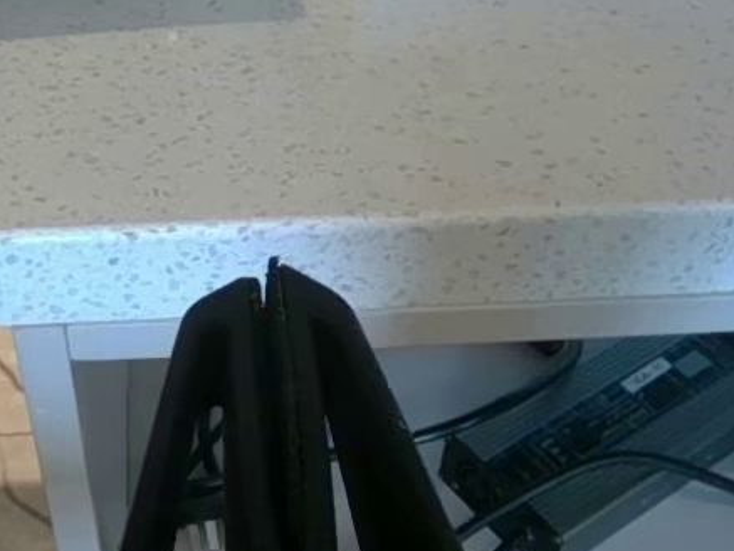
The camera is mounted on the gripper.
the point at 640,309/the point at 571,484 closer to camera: point at 640,309
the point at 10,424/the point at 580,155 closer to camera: point at 580,155
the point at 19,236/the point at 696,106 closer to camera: point at 19,236
